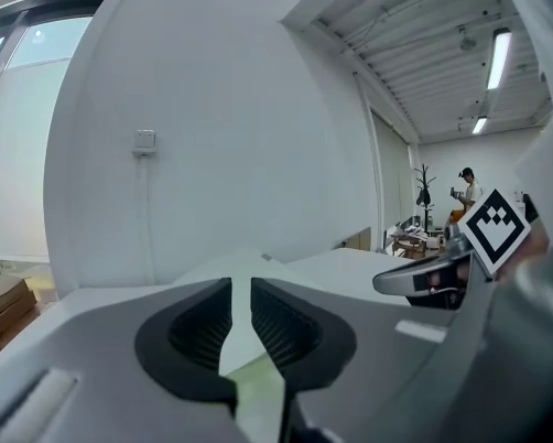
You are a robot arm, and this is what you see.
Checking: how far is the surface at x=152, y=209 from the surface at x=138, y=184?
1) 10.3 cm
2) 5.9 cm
1
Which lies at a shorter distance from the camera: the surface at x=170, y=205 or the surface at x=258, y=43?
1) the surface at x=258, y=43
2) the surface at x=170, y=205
2
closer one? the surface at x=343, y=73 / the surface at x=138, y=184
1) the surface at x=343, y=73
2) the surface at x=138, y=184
2
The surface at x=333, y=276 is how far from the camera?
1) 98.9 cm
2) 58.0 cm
2
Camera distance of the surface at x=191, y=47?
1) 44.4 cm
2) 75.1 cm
1
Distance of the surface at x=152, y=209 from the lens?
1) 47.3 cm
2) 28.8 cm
1
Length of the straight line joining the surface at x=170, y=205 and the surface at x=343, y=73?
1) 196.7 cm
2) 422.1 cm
1
